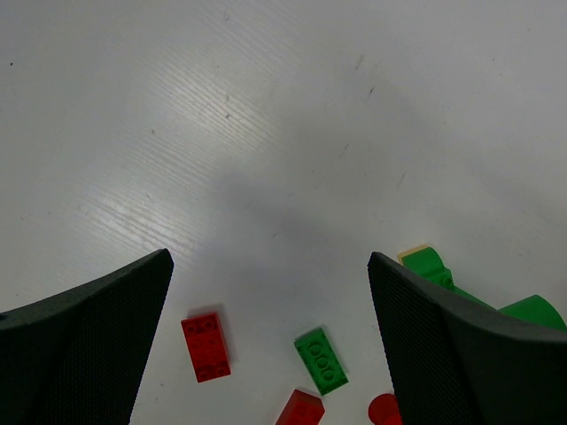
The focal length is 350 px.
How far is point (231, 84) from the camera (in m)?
0.297
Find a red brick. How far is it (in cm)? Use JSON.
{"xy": [205, 348], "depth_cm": 31.3}
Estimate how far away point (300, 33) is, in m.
0.298
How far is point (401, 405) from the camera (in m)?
0.109
